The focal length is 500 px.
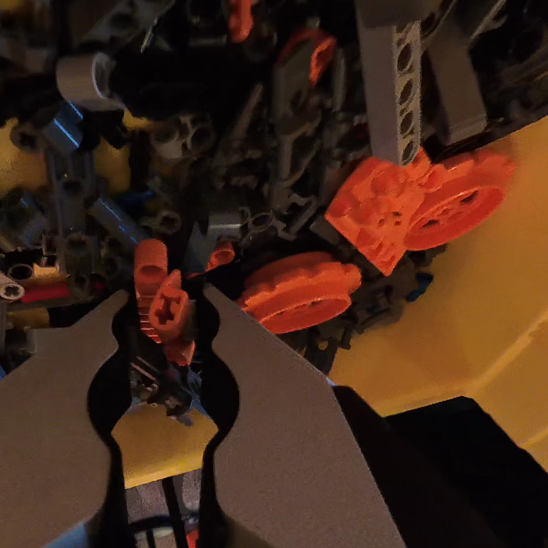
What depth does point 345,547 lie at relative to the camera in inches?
2.61

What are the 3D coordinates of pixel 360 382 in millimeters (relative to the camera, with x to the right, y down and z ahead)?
(33, 45, 210)

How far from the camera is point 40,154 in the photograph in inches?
4.57

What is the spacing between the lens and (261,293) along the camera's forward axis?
5.83 inches

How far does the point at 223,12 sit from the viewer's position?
99 millimetres

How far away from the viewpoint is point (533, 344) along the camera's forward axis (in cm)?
18.6

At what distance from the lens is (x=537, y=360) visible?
0.188m

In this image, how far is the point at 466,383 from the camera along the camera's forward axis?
0.708 ft

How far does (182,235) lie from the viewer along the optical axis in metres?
0.138

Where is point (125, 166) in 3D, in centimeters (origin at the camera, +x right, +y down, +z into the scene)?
(-3.9, -2.7, 12.9)

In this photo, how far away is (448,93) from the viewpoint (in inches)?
5.01
